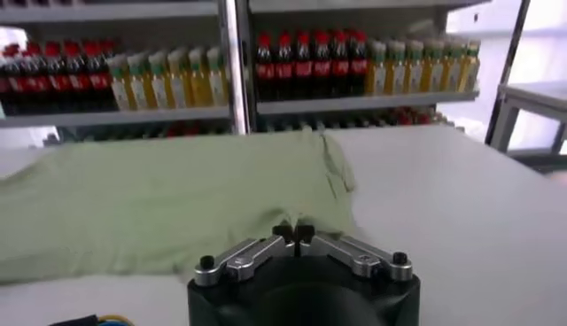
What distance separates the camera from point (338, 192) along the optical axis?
0.414 meters

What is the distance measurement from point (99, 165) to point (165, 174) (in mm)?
144

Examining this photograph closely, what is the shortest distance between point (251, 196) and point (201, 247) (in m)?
0.112

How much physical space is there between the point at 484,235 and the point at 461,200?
0.230 ft

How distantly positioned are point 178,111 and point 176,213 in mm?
811

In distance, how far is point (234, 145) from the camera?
1.912 ft

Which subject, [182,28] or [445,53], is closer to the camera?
[445,53]

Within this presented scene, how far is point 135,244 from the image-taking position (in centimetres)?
33.5

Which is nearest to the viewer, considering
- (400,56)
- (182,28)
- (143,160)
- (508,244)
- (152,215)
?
(508,244)

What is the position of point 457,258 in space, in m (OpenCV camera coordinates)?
(0.176, 0.094, 0.300)

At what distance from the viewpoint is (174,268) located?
0.300m

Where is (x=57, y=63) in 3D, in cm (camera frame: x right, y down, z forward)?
(-82.3, -36.9, 104.2)

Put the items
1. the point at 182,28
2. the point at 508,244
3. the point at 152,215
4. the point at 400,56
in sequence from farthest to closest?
the point at 182,28
the point at 400,56
the point at 152,215
the point at 508,244

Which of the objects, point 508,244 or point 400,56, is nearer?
point 508,244

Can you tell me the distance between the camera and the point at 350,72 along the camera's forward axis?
3.661 ft

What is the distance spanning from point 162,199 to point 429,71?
108.8 centimetres

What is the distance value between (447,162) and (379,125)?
842 millimetres

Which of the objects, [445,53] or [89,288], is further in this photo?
[445,53]

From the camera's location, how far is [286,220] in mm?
361

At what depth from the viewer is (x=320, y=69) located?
1.098 meters

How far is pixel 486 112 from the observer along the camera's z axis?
1829 mm

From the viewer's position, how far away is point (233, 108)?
102.4cm

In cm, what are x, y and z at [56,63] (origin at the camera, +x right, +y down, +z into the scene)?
(-82.6, -36.9, 104.1)
